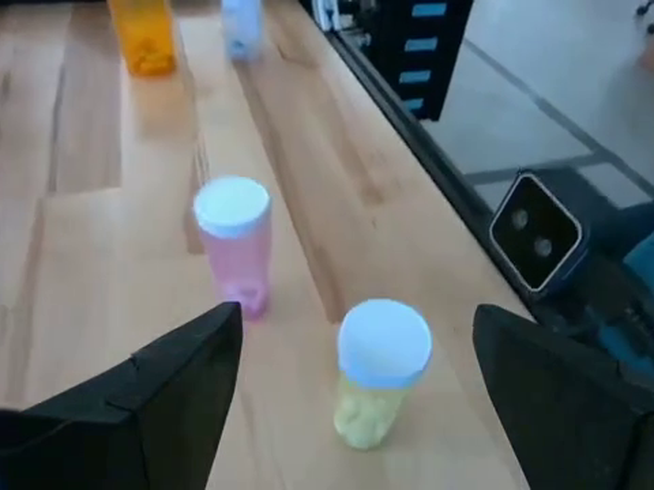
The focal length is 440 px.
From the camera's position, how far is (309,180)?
10.52 inches

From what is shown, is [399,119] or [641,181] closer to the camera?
[399,119]

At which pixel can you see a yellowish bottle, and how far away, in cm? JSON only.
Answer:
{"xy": [379, 374], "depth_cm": 11.8}

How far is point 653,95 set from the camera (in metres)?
2.31

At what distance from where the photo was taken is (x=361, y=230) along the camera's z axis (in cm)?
24.0

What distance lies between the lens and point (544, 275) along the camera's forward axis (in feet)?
0.64

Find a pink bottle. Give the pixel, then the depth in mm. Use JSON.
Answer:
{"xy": [232, 245], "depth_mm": 159}

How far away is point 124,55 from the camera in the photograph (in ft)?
1.12

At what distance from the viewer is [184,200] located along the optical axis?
24.8cm

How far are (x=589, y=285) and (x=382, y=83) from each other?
0.24 m

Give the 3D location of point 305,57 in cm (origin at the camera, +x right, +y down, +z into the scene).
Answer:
(-1.8, -16.3, 38.4)

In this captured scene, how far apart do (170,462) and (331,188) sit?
0.688ft

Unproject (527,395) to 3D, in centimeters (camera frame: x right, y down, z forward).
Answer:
(3.9, 2.9, 8.4)

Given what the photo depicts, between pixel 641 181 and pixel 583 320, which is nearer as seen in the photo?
pixel 583 320

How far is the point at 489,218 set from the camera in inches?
9.90

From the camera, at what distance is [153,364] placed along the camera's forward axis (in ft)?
0.23

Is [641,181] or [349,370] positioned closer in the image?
[349,370]

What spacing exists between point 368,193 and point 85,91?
22.6 centimetres

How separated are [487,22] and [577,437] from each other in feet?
11.00
